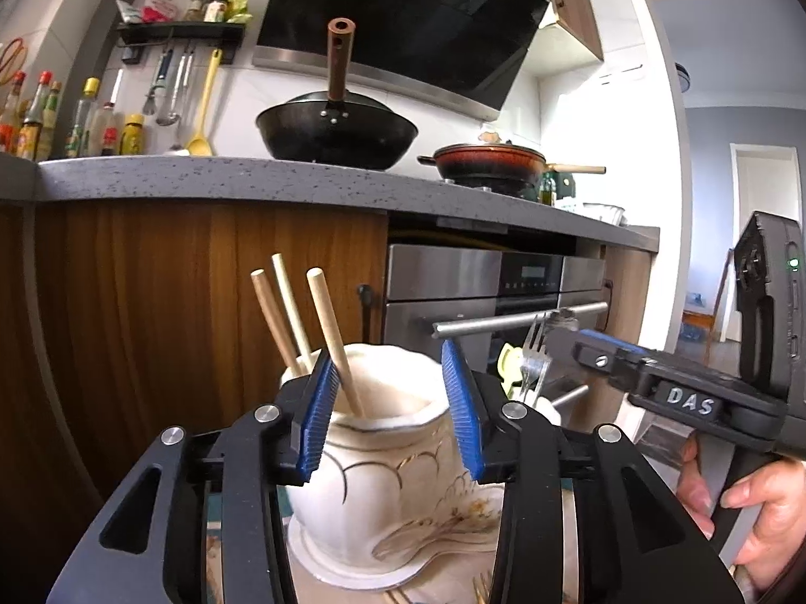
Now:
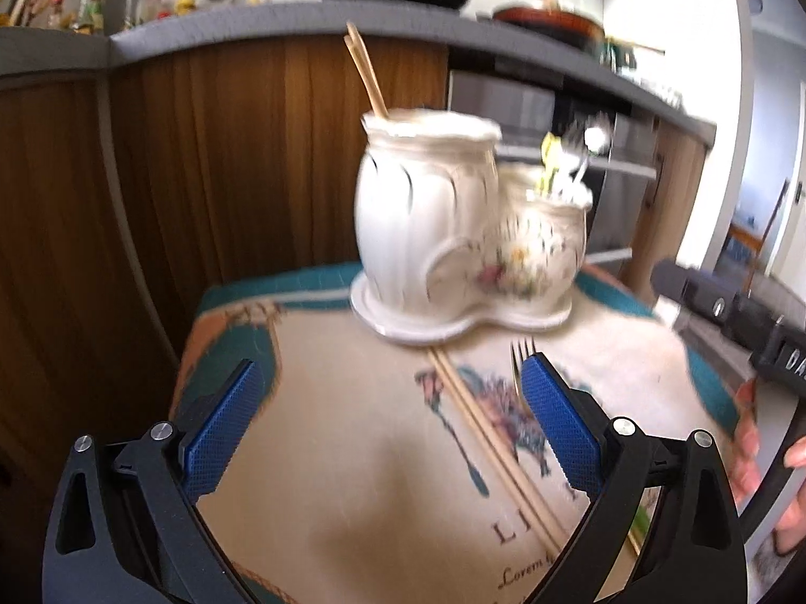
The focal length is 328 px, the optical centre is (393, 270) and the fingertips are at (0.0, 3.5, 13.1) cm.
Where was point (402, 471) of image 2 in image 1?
out of view
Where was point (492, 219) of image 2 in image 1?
[446, 485]
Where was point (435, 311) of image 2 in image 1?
[385, 563]
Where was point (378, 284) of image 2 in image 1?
[319, 543]
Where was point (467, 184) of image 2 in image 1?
[414, 467]
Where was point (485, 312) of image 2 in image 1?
[442, 546]
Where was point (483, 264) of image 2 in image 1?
[436, 526]
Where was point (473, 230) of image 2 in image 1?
[423, 509]
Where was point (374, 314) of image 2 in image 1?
[318, 561]
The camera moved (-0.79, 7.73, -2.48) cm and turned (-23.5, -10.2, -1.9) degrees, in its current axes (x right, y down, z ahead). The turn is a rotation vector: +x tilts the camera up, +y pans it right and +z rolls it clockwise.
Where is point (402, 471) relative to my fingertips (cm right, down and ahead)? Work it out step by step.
In image 1: out of view, so can't triangulate
Estimated depth ≈ 15.0 cm
Right of the camera ≈ 0.5 cm
Down from the camera ≈ 10.7 cm
Offset = (right, down, depth) − fingertips = (0.5, 10.7, 15.0) − (0.0, 3.5, 13.1) = (0.5, 7.2, 1.9) cm
Between the fingers? no
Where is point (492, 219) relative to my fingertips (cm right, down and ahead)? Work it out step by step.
In image 1: (446, 485)
Lens distortion: too large to triangulate
Estimated depth ≈ 18.5 cm
Right of the camera ≈ 5.8 cm
Down from the camera ≈ -3.0 cm
Offset = (right, down, depth) − fingertips = (5.8, -3.0, 18.5) − (0.0, 3.5, 13.1) = (5.8, -6.5, 5.4) cm
Between the fingers? no
